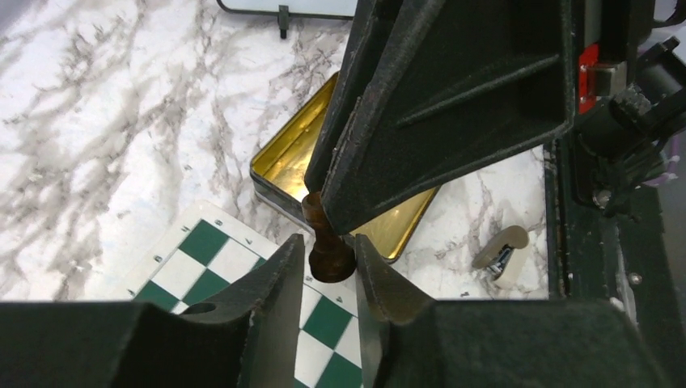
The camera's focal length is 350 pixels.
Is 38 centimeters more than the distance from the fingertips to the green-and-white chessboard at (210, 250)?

yes

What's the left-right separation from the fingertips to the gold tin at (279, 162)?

Around 6.7 centimeters left.

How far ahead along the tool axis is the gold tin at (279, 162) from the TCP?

Estimated 20.6 centimeters.

